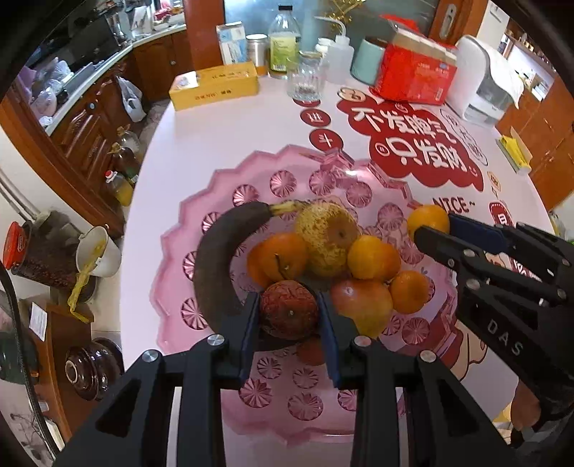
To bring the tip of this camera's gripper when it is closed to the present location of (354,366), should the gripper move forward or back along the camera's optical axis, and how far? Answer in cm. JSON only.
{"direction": "back", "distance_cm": 6.2}

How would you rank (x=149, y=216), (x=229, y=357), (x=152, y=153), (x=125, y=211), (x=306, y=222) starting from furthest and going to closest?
1. (x=125, y=211)
2. (x=152, y=153)
3. (x=149, y=216)
4. (x=306, y=222)
5. (x=229, y=357)

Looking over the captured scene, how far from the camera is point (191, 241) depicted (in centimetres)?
19.1

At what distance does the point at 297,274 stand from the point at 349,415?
12.8cm

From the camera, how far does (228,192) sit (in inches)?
8.35

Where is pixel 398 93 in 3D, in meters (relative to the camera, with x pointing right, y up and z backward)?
(0.268, 0.358, -0.386)

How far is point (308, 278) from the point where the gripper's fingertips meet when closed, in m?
0.070

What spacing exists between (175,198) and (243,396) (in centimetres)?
25.2

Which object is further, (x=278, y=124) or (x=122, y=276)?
(x=278, y=124)

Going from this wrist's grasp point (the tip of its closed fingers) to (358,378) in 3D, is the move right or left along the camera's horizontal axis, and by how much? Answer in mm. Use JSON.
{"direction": "right", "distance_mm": 26}

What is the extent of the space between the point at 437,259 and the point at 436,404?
88 mm

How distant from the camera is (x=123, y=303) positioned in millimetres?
210

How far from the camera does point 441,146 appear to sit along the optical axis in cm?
35.8

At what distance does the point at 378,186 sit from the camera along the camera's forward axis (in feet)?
0.719

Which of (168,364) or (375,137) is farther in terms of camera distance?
(375,137)

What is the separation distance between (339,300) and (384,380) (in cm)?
11.0

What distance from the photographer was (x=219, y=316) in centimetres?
14.7

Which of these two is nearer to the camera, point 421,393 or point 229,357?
point 421,393

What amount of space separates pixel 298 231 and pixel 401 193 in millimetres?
120

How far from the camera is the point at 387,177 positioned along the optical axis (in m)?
0.212

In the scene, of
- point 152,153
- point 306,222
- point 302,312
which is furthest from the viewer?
point 152,153

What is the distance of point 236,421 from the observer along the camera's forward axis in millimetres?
120

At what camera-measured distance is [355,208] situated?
23.7 centimetres

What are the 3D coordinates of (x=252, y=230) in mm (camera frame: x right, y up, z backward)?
(-30, 12, -196)

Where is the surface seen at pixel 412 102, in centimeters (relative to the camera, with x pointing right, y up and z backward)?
(33.8, 37.7, -42.9)

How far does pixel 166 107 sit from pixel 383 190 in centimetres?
202.1

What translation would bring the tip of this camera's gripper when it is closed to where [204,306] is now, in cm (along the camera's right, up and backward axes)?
(-6.0, -1.2, -2.0)
